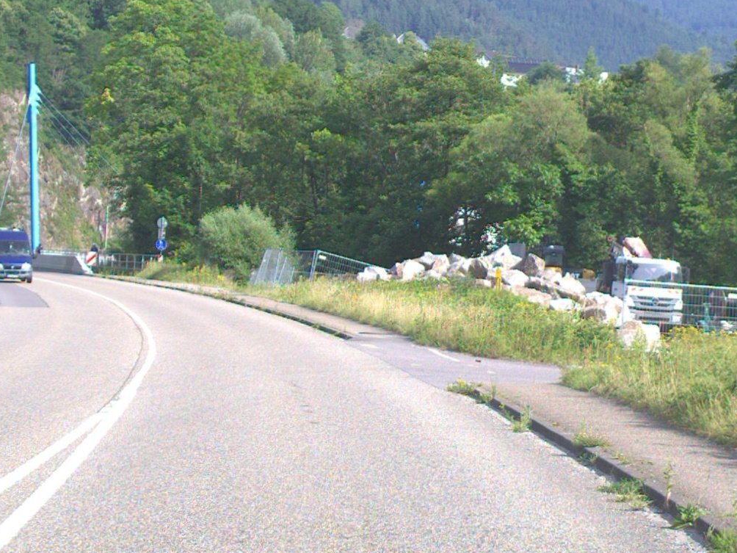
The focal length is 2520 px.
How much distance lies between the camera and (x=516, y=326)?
50.2 m

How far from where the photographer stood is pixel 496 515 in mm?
16383

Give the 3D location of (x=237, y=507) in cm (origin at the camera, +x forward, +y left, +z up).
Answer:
(1654, 86, -151)

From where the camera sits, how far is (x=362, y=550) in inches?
560

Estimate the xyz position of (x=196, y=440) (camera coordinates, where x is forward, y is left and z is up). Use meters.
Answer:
(23.00, 1.57, -1.48)

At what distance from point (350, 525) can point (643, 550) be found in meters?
2.01

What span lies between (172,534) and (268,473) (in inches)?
178

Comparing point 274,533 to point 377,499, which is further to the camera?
point 377,499

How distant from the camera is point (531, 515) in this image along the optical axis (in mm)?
16393

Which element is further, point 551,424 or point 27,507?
point 551,424

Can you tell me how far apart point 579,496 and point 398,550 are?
366 cm

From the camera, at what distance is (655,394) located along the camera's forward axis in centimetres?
2781

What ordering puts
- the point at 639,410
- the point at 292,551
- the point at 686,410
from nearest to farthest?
the point at 292,551, the point at 686,410, the point at 639,410

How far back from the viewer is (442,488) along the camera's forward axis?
1831 cm

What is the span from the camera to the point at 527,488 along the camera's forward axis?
18383 millimetres

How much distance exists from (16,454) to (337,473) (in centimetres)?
303

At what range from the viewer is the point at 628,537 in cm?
1488

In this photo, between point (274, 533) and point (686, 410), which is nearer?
point (274, 533)

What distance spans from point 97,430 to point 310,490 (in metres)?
6.32

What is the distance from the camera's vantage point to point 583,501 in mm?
17239

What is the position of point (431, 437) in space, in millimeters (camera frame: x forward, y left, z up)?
(23865, -605, -1519)

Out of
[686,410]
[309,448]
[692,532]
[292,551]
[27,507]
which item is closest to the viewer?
[292,551]

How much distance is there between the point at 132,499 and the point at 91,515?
119 centimetres
